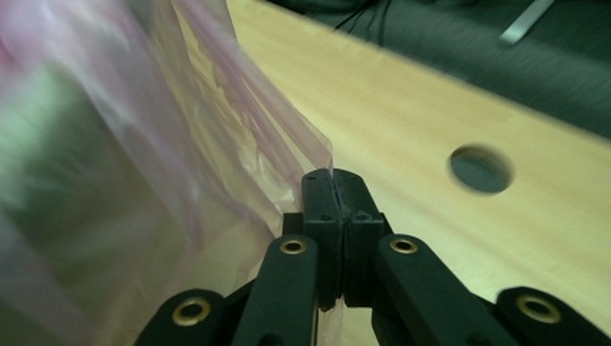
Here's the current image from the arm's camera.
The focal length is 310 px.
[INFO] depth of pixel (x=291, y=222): 8.6 cm.
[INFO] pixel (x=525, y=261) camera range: 21.5 cm.
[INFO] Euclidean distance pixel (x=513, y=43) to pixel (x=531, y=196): 139.6 cm.
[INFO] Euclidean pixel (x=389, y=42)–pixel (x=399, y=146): 126.9 cm.
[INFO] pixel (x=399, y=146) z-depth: 27.6 cm.
